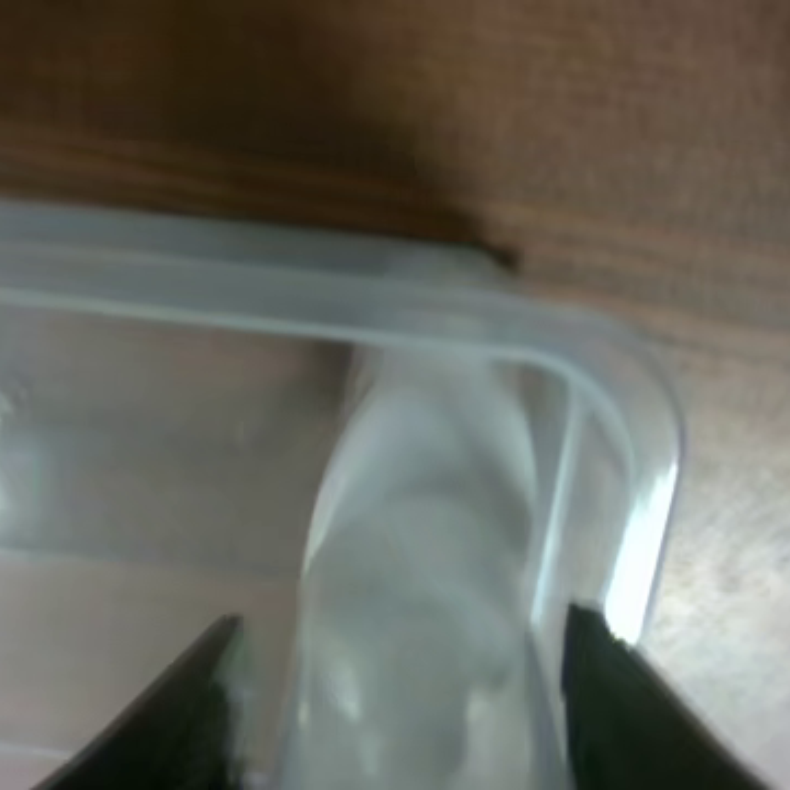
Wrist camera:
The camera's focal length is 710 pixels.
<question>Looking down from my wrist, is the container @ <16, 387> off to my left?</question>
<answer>yes</answer>
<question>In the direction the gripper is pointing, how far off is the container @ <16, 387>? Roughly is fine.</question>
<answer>0.12 m</answer>
